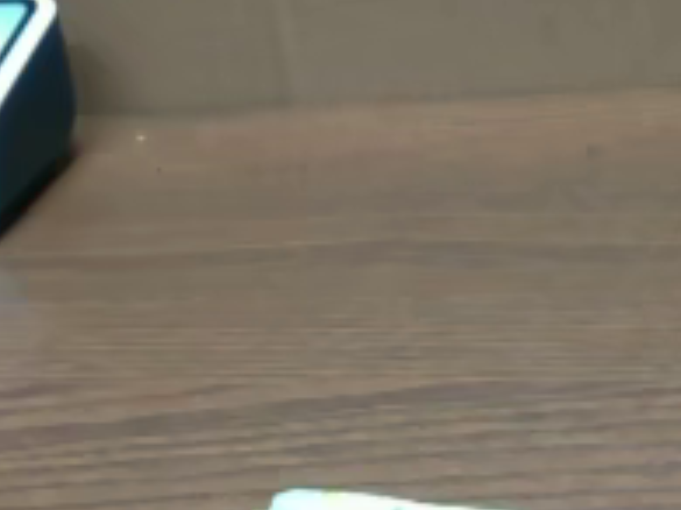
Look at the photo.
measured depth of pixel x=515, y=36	60 centimetres
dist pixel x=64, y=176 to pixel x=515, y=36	25 centimetres
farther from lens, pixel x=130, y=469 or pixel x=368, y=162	pixel x=368, y=162
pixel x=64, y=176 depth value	61 centimetres
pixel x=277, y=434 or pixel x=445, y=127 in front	pixel x=277, y=434
